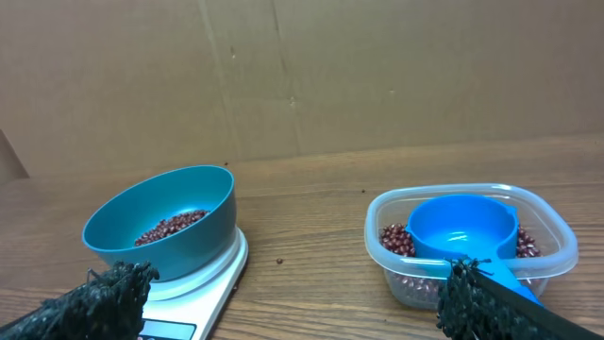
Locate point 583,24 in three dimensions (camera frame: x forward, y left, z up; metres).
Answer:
(0.458, -0.427, 0.217)

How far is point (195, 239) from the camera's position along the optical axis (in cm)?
29.8

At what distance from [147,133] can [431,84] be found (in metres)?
0.62

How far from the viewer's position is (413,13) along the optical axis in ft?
1.63

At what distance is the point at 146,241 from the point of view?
359 millimetres

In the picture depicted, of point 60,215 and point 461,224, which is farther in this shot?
point 60,215

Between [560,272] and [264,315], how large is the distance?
0.816 ft

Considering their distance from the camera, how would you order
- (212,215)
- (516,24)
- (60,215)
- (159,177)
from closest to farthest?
(212,215) → (159,177) → (516,24) → (60,215)

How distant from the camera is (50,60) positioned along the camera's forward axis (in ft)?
2.24

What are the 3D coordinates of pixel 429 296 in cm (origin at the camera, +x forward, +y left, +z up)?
(26.0, -11.1, -10.9)

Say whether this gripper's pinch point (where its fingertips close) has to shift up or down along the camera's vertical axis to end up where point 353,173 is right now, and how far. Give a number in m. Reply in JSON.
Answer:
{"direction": "up", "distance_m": 0.027}

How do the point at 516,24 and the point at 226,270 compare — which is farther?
the point at 516,24

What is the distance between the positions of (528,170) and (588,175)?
66 mm

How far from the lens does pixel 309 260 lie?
36.6cm

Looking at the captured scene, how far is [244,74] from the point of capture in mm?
602

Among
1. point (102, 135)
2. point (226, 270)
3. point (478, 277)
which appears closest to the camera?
point (478, 277)

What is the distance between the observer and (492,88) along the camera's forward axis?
1.709ft

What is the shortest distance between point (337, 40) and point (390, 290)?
422 mm

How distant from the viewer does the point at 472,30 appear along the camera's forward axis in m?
0.49

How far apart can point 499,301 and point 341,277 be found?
274 millimetres

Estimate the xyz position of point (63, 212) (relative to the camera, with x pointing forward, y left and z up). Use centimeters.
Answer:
(62.0, 48.2, -8.8)

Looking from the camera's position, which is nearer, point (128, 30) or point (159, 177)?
point (159, 177)

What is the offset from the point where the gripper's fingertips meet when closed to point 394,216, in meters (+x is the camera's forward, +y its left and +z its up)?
(0.238, -0.104, -0.017)

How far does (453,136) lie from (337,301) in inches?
16.23

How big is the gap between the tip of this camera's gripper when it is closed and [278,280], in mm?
268

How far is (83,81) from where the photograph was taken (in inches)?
27.07

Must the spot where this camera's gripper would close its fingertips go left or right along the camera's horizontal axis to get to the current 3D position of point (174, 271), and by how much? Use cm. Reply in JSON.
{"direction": "left", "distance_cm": 12.4}
